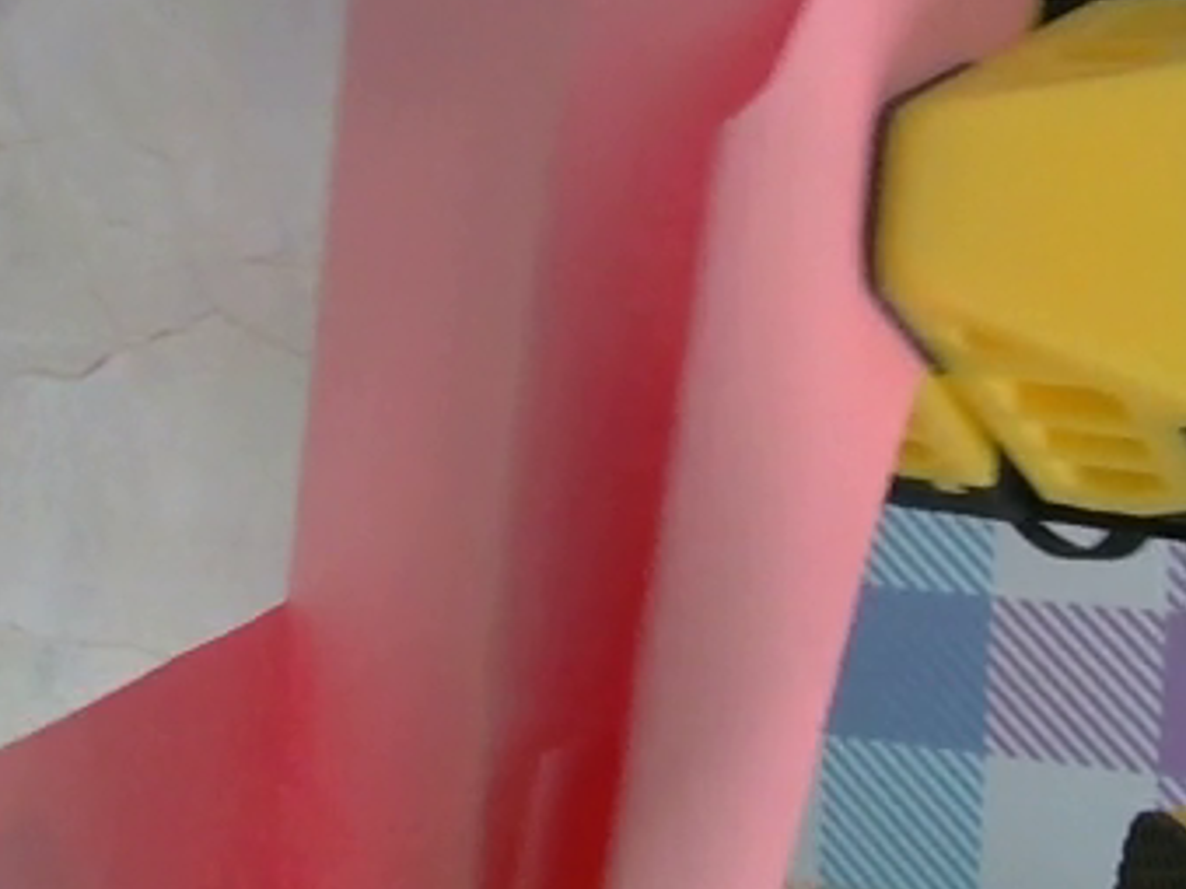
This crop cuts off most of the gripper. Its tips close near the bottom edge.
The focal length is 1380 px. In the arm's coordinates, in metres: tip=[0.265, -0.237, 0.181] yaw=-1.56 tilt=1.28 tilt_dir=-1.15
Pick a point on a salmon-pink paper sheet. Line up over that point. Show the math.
Salmon-pink paper sheet: pixel (526, 628)
Where the gripper would land: (583, 881)
Error right in the image ~ -0.002 m
Error up in the image ~ 0.018 m
Image right, in the arm's axes = (cos(yaw), sin(yaw)) = (cos(-1.56), sin(-1.56)) = (0.011, -1.000)
Image up, in the arm's axes = (-sin(yaw), cos(yaw)) = (1.000, 0.011)
Move = error right * image right + error up * image up = -0.002 * (0.011, -1.000) + 0.018 * (1.000, 0.011) = (0.018, 0.002) m
Target = tip + move = (0.265, -0.237) + (0.018, 0.002) = (0.283, -0.235) m
Distance to move = sqrt(0.018**2 + 0.002**2) = 0.018 m
Lined up to begin with (within 0.02 m)? 0.018 < 0.02, so yes
